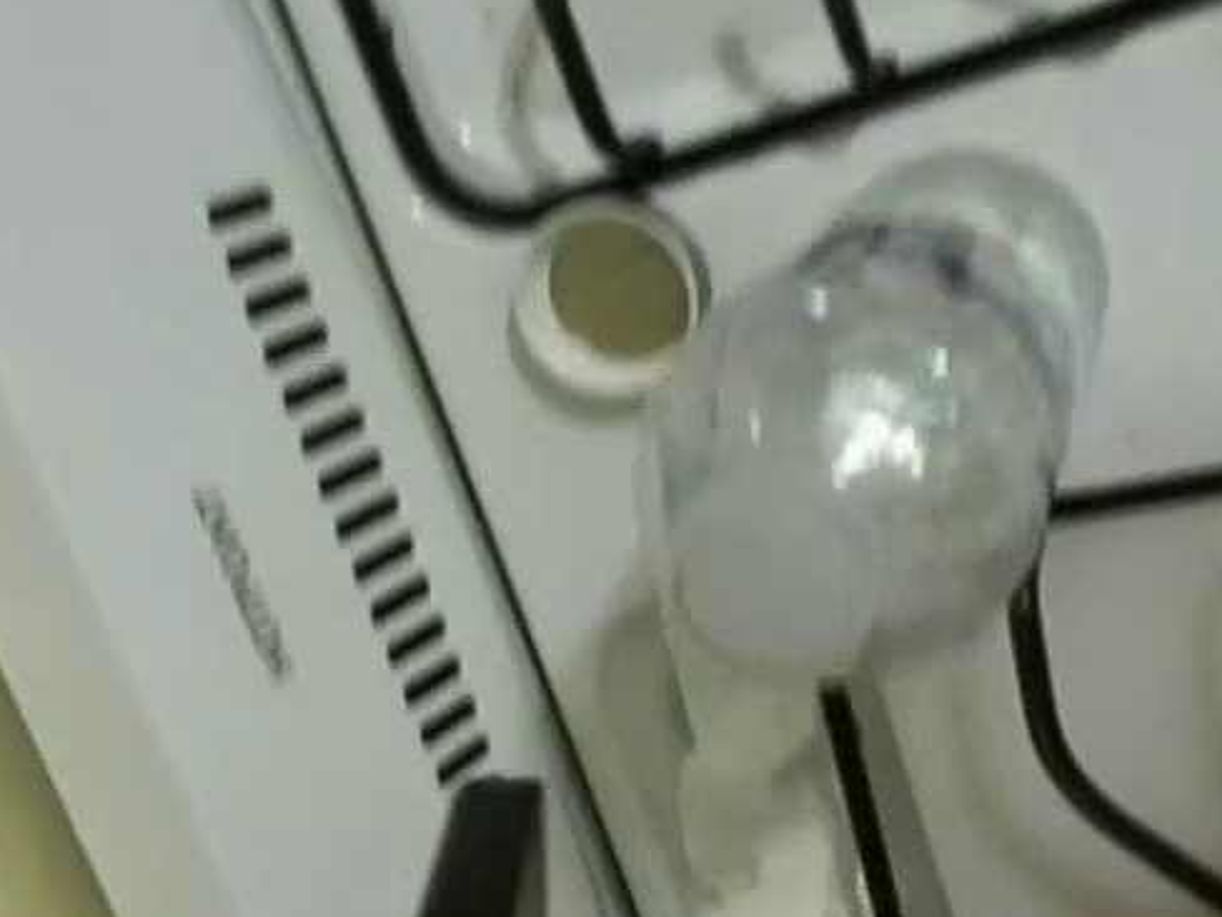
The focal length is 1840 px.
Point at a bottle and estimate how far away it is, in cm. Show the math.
Pixel: (865, 394)
Edges: (681, 365), (1055, 469)
Span in the image = √((1055 − 681)² + (469 − 365)²) = 388 px
True span ≈ 5.9 cm
Distance from the camera = focal length × true span / span in the image = 1840 × 5.9 / 388 = 28.0 cm
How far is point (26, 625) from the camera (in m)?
0.381
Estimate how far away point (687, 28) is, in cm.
42.3
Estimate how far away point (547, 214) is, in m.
0.429
